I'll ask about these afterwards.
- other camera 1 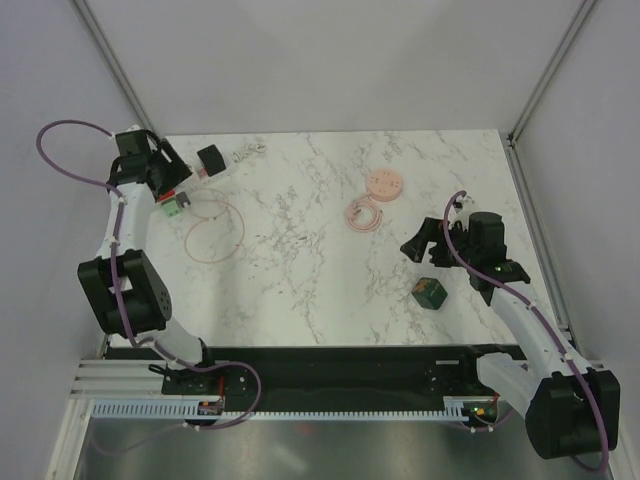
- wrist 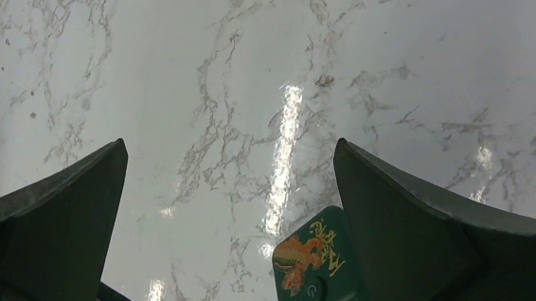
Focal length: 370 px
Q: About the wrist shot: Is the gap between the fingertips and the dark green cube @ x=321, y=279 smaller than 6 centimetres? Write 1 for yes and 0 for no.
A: 0
